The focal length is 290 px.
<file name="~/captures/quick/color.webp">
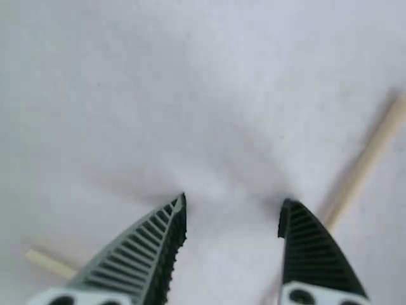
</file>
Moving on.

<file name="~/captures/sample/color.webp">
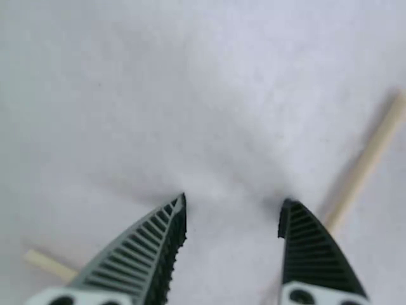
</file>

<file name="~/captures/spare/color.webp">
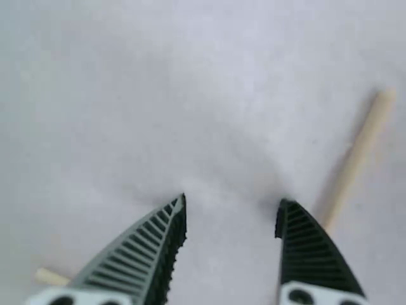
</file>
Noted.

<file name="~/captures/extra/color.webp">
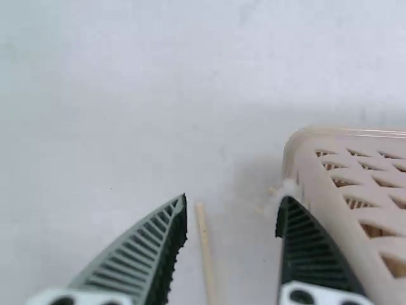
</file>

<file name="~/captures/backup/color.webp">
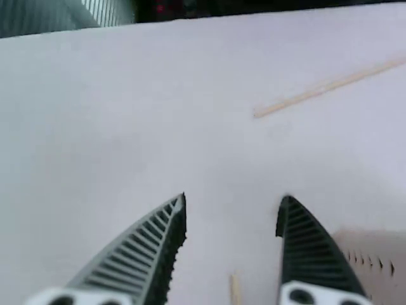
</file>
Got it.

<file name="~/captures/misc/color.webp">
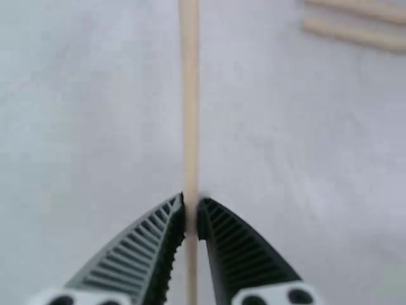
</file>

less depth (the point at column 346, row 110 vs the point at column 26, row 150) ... The point at column 346, row 110.
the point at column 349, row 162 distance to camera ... 143 millimeters.
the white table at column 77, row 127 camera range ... 189 millimeters.
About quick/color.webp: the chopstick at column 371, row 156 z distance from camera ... 130 millimeters.
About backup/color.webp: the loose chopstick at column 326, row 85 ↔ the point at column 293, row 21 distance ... 95 millimeters.
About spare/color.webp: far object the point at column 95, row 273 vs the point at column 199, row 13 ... The point at column 199, row 13.
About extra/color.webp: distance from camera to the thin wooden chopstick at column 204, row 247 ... 242 millimeters.
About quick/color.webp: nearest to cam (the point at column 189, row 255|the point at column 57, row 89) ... The point at column 57, row 89.
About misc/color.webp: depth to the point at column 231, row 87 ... 150 millimeters.
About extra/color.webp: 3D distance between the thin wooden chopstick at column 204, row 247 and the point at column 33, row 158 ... 167 millimeters.
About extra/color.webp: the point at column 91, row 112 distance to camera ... 243 millimeters.
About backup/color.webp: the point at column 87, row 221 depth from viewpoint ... 331 millimeters.
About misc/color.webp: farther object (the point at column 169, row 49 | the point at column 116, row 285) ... The point at column 169, row 49.
